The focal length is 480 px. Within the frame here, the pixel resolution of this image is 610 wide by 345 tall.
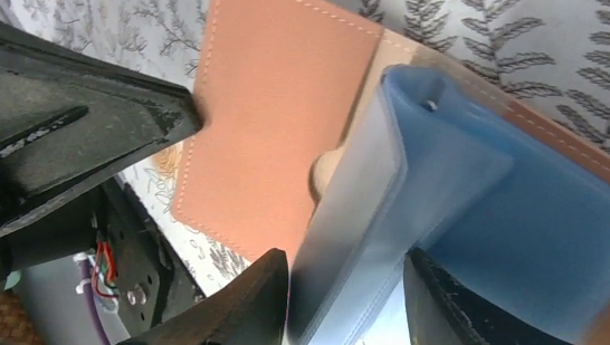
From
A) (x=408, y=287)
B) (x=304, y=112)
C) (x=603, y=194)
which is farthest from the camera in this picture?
(x=304, y=112)

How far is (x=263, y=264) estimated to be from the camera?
0.127m

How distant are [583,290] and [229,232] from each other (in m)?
0.129

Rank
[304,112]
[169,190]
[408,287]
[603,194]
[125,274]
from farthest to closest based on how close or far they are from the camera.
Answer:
1. [125,274]
2. [169,190]
3. [304,112]
4. [408,287]
5. [603,194]

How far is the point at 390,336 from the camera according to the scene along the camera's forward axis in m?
0.171

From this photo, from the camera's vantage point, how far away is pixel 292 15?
153 mm

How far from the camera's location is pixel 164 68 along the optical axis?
0.259 m

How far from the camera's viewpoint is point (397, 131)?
109 millimetres

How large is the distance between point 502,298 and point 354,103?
0.073 m

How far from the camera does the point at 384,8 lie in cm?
14.9

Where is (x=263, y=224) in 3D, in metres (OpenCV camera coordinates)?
(-0.016, 0.020, 0.187)

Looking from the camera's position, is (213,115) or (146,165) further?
(146,165)

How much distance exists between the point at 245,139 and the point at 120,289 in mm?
234

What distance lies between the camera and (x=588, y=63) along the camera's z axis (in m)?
0.108

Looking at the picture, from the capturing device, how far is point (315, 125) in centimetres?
16.2

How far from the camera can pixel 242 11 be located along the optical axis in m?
0.159

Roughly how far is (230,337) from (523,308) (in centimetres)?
8.0

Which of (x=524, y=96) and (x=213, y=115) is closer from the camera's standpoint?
(x=524, y=96)

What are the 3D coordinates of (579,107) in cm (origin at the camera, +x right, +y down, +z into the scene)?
(6.6, -1.6, 11.2)

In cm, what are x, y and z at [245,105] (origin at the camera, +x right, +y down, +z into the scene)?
(-2.0, -2.3, 17.1)

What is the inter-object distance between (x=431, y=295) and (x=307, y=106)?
8.2 centimetres

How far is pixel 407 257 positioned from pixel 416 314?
0.019 metres

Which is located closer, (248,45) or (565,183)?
(565,183)
